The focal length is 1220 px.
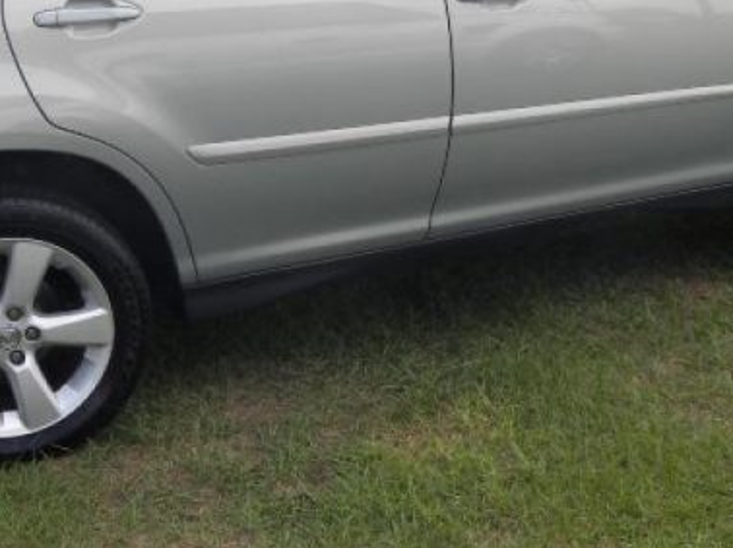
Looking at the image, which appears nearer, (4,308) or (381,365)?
(4,308)

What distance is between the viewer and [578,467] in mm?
2977

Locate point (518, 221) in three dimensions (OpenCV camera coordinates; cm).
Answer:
(44, -15, 358)

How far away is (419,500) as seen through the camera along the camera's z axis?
9.36 feet

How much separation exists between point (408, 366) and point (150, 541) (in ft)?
3.33

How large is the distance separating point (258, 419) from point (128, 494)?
1.54 feet

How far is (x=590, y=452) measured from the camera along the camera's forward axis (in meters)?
3.05

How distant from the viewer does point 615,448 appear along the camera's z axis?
306cm

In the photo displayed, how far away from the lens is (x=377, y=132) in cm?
317

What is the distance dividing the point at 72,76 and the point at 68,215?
33 centimetres

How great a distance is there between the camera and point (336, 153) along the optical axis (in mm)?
3137

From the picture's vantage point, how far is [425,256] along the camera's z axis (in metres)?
3.47

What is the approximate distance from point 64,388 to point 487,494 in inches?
41.8

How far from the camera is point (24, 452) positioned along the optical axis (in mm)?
2963

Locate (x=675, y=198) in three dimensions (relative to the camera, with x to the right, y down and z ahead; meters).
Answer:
(0.95, -0.24, 3.85)

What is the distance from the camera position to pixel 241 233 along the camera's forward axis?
3.14m

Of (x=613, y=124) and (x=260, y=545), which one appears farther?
(x=613, y=124)

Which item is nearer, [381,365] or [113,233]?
[113,233]

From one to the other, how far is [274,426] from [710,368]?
1.24 metres

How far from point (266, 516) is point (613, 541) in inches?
30.3

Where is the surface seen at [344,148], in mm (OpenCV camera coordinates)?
(-58, -325, 3138)
